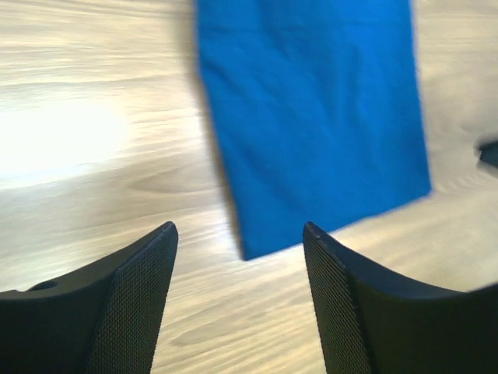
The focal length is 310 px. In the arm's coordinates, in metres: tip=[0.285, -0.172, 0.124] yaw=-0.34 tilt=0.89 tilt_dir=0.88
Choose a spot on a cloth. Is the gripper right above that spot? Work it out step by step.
Cloth: pixel (310, 81)
Spot straight below the gripper: (191, 206)
Gap right in the picture ~ 0.108 m
Gap up in the picture ~ 0.111 m
Picture right, in the arm's axes = (cos(yaw), sin(yaw)) = (cos(-0.34), sin(-0.34)) = (0.943, -0.333)
Picture up, in the arm's axes = (-sin(yaw), cos(yaw)) = (0.333, 0.943)
Move = gap right * picture right + gap up * picture up = 0.108 * (0.943, -0.333) + 0.111 * (0.333, 0.943) = (0.139, 0.069) m
Target = tip + move = (0.285, -0.172) + (0.139, 0.069) = (0.424, -0.103) m
Length of the move = sqrt(0.139**2 + 0.069**2) = 0.155 m
Lined up (within 0.02 m)? 0.155 >= 0.02, so no
